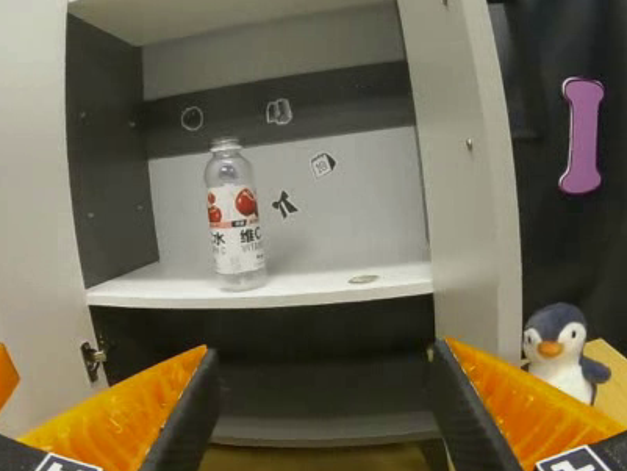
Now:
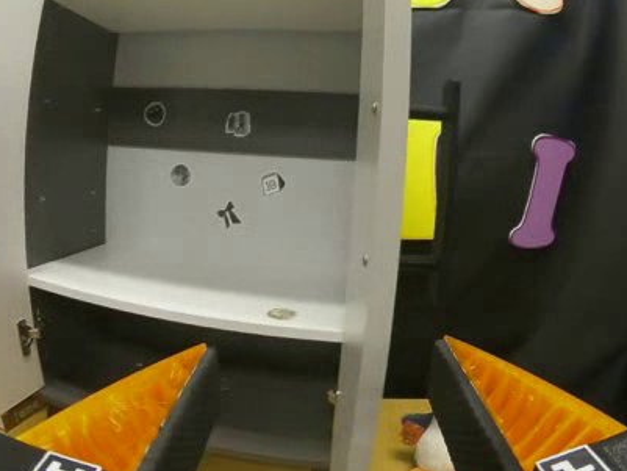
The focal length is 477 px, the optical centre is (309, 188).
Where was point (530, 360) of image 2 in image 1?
[599, 306]
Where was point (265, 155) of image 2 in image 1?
[310, 138]
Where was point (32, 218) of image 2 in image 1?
[82, 234]
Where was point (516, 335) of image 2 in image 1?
[586, 280]
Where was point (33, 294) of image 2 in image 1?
[94, 313]
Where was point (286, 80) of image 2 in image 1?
[318, 61]
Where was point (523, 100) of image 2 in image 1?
[546, 51]
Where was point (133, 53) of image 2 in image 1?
[160, 64]
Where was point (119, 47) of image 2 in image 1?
[145, 60]
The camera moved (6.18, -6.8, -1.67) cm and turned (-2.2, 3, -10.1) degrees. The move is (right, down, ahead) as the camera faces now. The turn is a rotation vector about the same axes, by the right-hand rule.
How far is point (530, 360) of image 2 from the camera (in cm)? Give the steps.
Same point in image 1: (599, 306)
Lens distortion: too large to triangulate
Estimated depth ≈ 99.5 cm
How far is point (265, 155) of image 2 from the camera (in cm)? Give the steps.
Same point in image 1: (310, 138)
Lens distortion: too large to triangulate
Estimated depth ≈ 85.5 cm
